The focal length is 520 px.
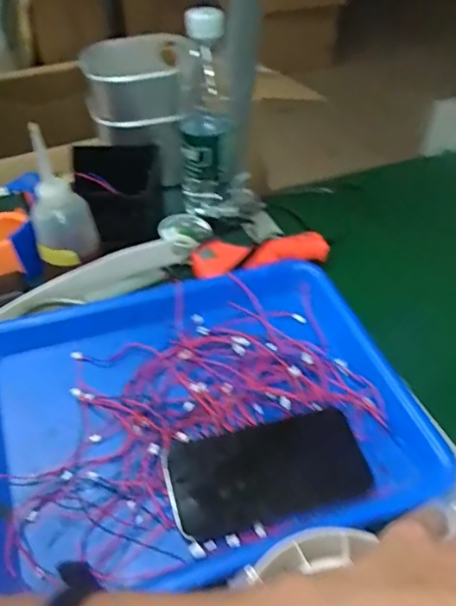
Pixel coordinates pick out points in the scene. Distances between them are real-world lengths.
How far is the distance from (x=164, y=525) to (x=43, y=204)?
1.043 feet

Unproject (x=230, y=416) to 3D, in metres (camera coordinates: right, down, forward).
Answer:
(0.001, 0.092, 0.418)

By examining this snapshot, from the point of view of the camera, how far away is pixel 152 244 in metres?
0.55

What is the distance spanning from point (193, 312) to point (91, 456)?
0.16 meters

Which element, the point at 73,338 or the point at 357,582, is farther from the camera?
the point at 73,338

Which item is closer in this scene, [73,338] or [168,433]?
[168,433]

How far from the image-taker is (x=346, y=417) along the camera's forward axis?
0.42 meters

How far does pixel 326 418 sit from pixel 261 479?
0.08 meters

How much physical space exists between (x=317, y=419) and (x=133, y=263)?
253mm

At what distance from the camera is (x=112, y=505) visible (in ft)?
1.21

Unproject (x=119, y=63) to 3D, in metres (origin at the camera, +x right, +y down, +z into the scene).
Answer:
(-0.143, -0.314, 0.688)

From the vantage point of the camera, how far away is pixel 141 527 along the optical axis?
14.19 inches

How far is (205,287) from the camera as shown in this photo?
47.9 centimetres

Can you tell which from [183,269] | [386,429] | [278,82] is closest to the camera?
[386,429]

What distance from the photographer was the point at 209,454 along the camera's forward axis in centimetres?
38.8

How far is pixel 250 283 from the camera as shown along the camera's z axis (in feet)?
1.65

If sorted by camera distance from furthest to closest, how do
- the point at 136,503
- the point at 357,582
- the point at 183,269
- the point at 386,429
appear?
the point at 183,269, the point at 386,429, the point at 136,503, the point at 357,582

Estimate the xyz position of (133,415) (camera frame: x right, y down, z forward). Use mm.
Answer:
(-76, 91, 411)

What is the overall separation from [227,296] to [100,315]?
118 mm

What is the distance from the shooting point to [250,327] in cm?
49.6

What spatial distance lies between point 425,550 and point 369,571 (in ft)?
0.11

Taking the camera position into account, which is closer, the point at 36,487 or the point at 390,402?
the point at 36,487

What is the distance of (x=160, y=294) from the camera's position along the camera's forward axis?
18.48 inches
